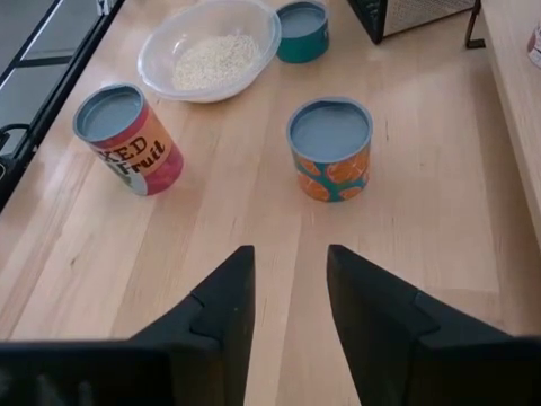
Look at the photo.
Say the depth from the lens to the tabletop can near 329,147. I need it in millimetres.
~274 millimetres
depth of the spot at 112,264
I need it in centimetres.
~32.3 centimetres
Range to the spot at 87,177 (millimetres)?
~385 millimetres
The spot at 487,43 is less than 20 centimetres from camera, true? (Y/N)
N
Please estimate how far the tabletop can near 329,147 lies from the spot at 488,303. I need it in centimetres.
~15.1 centimetres
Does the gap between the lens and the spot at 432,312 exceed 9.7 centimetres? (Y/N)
N
